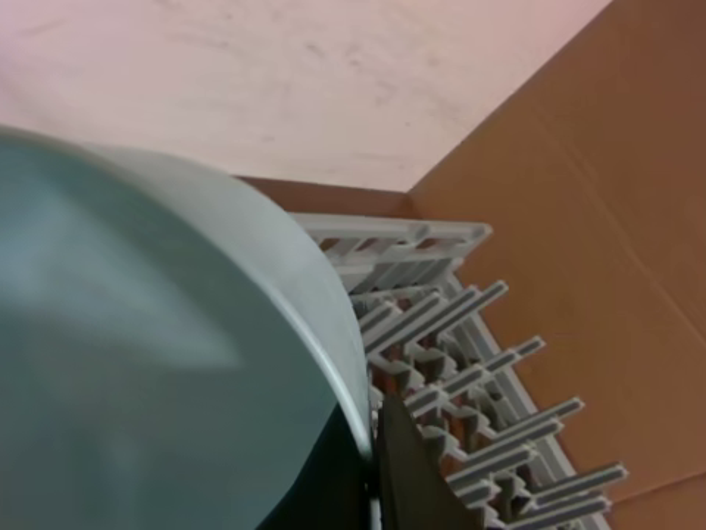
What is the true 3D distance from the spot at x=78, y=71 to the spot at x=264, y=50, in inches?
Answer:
4.2 inches
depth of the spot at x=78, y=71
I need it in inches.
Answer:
9.9 inches
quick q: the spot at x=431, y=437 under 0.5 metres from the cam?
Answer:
yes
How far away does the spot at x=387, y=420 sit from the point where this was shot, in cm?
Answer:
8.0 centimetres
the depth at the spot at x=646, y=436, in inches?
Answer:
17.5 inches
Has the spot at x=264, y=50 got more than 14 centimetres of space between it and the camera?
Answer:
yes
